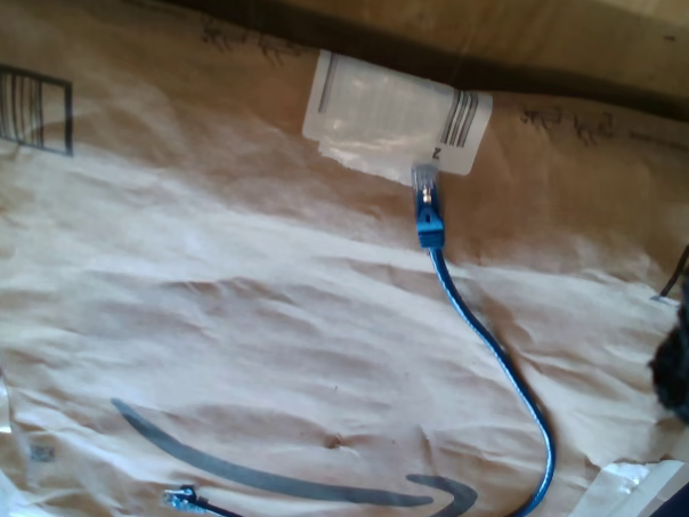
In camera coordinates, the brown paper envelope at (211, 292) has a depth of 0.40 meters.
In camera coordinates, the point at (550, 126) has a depth of 0.30 meters.
In camera coordinates, the white label at (381, 119) has a depth of 0.29 meters.
In camera coordinates, the point at (380, 372) has a depth of 0.43 meters.
In camera coordinates, the point at (224, 224) has a depth of 0.34 meters.
